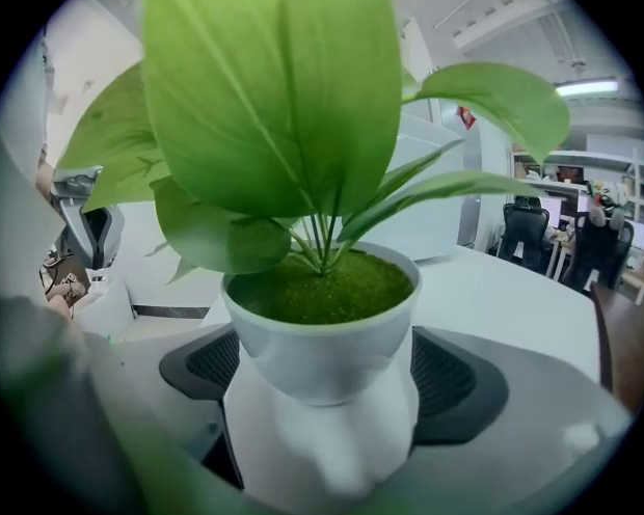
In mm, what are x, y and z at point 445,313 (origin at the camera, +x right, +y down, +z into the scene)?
(131, 60, 139)

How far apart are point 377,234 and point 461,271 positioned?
0.171m

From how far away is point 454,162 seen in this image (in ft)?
0.700

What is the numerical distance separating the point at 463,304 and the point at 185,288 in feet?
5.186

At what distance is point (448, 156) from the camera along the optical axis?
20.7 cm

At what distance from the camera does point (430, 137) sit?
193 mm

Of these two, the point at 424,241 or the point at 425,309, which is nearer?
the point at 425,309

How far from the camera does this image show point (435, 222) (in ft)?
0.797

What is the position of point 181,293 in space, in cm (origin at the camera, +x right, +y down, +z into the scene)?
(-117.4, 30.6, 104.7)

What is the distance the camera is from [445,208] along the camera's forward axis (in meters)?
0.238

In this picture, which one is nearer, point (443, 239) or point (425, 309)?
point (425, 309)

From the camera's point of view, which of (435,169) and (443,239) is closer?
(435,169)

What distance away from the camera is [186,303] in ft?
3.539

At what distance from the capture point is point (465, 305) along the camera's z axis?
0.142 m

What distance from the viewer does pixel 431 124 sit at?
0.186 m

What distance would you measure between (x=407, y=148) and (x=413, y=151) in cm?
1.3

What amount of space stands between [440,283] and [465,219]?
77.2 centimetres

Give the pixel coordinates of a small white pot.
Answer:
[320, 344]
